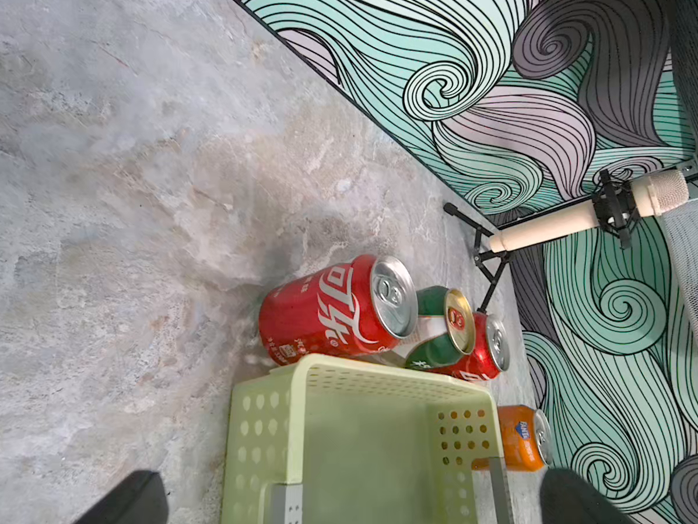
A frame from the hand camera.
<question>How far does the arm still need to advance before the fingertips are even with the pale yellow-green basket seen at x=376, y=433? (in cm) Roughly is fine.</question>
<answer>21cm</answer>
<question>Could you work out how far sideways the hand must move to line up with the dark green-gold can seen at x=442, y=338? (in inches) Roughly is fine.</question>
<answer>Right by 3in</answer>
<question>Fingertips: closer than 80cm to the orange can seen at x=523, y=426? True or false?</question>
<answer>True</answer>
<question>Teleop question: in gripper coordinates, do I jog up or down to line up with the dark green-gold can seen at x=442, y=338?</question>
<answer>Down</answer>
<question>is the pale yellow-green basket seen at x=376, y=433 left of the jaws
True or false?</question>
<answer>False</answer>
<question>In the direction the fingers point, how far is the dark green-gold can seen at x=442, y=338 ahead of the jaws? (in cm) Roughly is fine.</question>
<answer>20cm</answer>
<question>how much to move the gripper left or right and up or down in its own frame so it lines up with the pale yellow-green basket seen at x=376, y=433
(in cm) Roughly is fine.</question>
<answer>Right by 2cm / down by 22cm</answer>
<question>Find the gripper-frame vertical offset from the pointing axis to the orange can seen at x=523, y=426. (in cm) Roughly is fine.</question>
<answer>Down by 24cm</answer>
